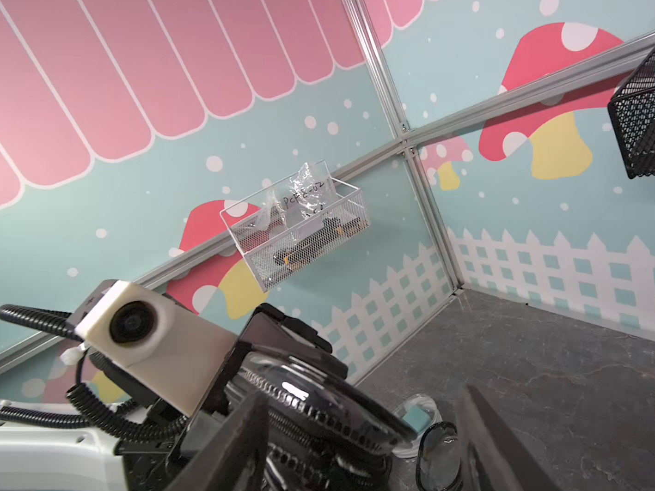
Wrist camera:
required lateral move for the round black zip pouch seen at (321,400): left
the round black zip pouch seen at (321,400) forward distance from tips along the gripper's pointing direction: 1 cm
